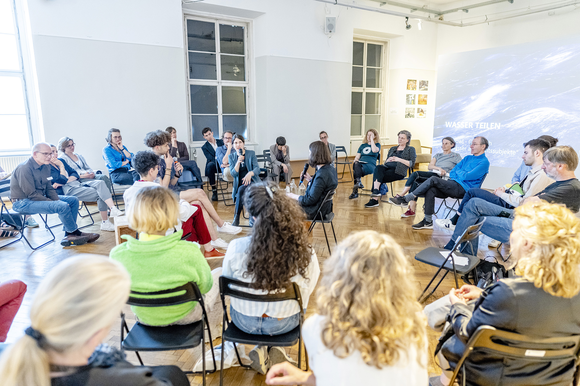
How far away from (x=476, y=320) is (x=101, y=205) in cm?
488

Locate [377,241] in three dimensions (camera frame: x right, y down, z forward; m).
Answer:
(0.27, 0.15, 1.12)

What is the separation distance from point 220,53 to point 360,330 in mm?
7888

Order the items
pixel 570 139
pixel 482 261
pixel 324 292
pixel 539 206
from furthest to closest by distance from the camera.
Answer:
pixel 570 139 > pixel 482 261 > pixel 539 206 > pixel 324 292

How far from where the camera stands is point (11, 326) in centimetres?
265

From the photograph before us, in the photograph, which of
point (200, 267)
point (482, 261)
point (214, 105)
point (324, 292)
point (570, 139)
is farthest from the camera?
point (214, 105)

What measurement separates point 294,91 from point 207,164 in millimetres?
2822

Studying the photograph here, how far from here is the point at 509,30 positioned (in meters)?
8.76

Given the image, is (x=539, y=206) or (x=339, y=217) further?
(x=339, y=217)

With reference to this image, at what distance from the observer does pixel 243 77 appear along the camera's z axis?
8.41m

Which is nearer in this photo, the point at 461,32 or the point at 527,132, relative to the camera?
the point at 527,132

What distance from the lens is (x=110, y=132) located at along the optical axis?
5684 millimetres

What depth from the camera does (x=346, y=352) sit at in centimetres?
108

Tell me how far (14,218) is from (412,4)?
977 cm

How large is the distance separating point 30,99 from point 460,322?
7.34 meters

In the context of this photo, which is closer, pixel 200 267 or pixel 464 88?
pixel 200 267

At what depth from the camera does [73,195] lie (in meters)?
4.87

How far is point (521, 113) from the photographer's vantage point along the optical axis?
7.26m

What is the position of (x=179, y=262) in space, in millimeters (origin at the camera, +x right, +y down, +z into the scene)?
(-540, 339, 1798)

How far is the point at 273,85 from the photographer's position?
8133 millimetres

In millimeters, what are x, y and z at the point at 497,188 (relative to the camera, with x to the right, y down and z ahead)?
(2168, -45, 3852)

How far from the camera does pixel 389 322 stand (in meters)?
1.08

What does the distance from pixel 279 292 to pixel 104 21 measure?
20.8 feet
